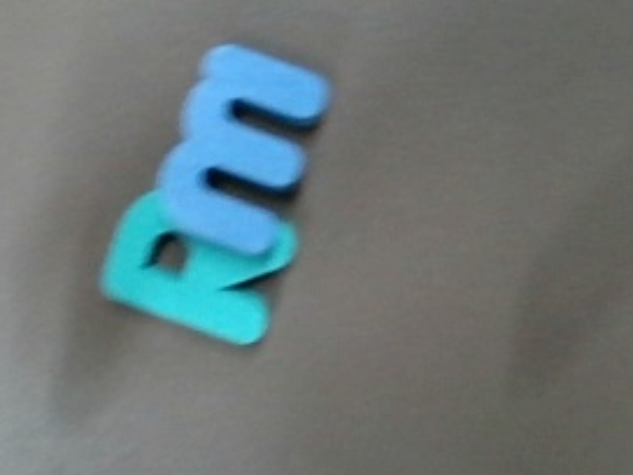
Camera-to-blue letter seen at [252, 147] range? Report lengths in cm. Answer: 17.0cm.
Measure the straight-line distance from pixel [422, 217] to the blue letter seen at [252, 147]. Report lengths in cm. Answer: 3.7cm.
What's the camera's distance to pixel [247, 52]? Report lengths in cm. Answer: 16.9cm.
